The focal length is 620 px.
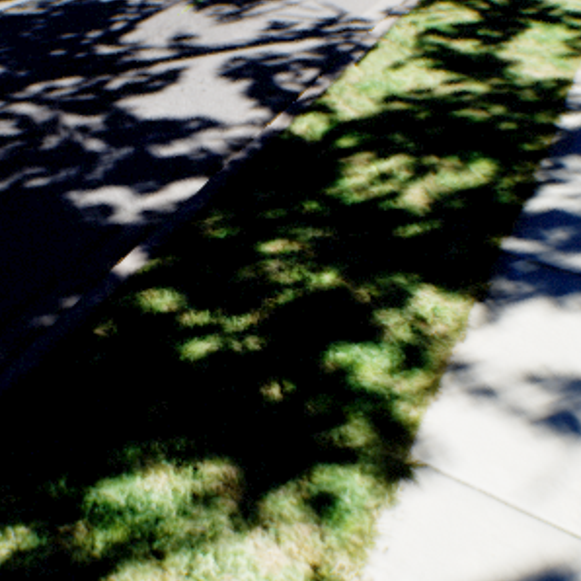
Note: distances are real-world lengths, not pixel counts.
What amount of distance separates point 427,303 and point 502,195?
1343 millimetres

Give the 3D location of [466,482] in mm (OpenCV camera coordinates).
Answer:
(779, 880, 3030)

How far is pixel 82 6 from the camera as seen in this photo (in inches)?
308

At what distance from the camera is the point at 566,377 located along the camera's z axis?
354 centimetres

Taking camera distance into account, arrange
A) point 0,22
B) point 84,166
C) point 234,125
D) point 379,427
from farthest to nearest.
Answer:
point 0,22 → point 234,125 → point 84,166 → point 379,427

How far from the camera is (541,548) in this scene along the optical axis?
9.28ft

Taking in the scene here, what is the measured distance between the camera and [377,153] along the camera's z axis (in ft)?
16.9

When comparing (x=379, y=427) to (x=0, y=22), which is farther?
(x=0, y=22)

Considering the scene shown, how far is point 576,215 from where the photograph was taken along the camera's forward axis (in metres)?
4.64

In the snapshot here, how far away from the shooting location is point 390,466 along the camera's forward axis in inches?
120

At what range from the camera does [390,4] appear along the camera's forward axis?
26.3 ft

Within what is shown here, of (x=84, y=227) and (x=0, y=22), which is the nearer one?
(x=84, y=227)

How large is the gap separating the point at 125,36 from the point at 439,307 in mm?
5303

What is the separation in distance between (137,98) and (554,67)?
4016 mm

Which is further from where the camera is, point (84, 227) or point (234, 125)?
point (234, 125)

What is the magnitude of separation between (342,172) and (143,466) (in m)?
2.87

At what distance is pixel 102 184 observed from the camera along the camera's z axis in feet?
16.0

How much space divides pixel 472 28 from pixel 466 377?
198 inches

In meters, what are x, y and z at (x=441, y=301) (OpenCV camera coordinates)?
(0.86, 0.06, 3.91)

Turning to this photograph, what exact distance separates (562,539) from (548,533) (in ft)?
0.17

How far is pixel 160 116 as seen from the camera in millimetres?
5736

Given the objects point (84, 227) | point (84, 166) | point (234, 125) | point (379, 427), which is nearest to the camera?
point (379, 427)

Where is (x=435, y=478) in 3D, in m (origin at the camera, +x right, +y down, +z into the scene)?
(0.64, 0.87, 3.03)
